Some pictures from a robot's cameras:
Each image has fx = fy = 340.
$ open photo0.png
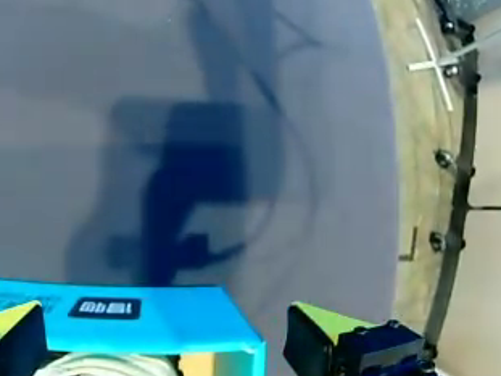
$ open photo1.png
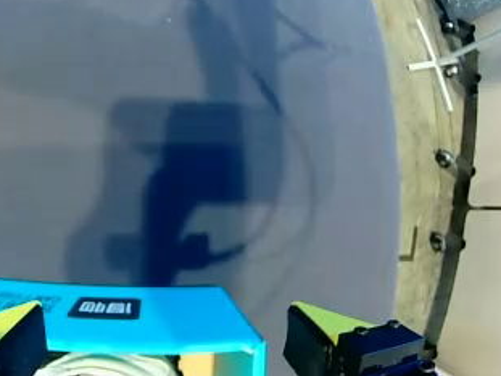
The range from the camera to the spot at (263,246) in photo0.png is 35.8 cm.
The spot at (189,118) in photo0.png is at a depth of 34.0 cm.
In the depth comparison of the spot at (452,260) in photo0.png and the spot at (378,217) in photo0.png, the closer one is the spot at (378,217) in photo0.png.
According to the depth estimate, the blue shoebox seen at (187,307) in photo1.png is 26.9 cm from the camera.
